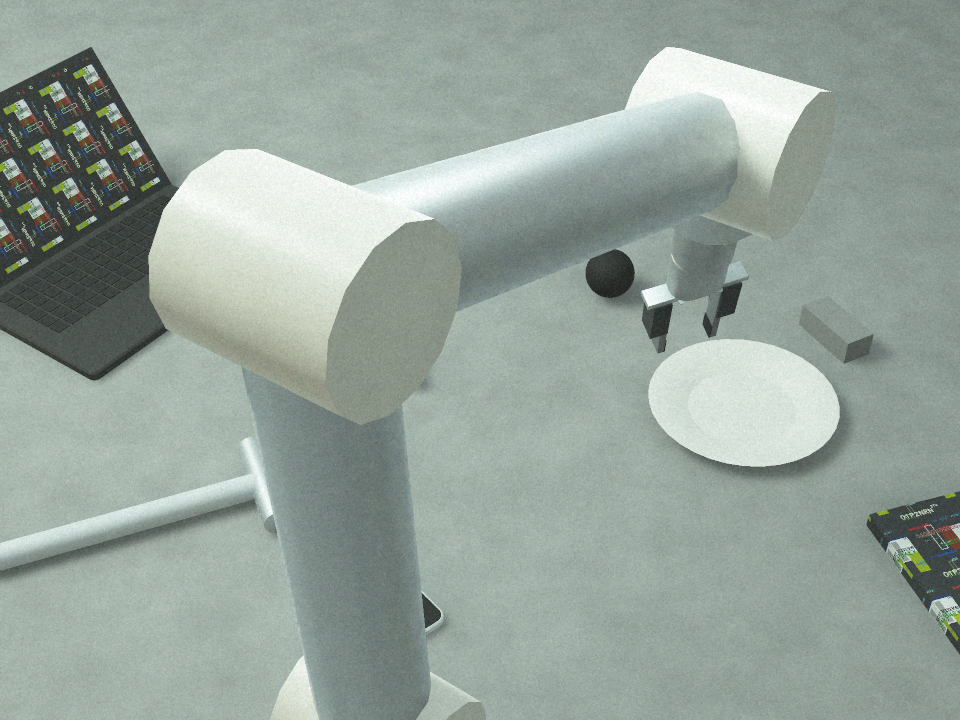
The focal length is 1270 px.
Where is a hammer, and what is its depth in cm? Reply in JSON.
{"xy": [148, 514], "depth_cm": 120.2}
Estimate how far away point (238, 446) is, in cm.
127.5
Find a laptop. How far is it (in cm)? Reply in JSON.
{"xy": [77, 218], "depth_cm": 156.7}
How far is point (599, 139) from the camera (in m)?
0.75
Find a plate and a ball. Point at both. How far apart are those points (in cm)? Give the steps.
Plate: pixel (743, 402), depth ~ 133.5 cm
Ball: pixel (610, 274), depth ~ 144.1 cm
Gap across the image ~ 19.1 cm
Depth gap = 144.1 - 133.5 = 10.6 cm
Total distance = sqrt(gap across the image**2 + depth gap**2) = sqrt(19.1**2 + 10.6**2) = 21.8 cm
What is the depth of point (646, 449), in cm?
129.0
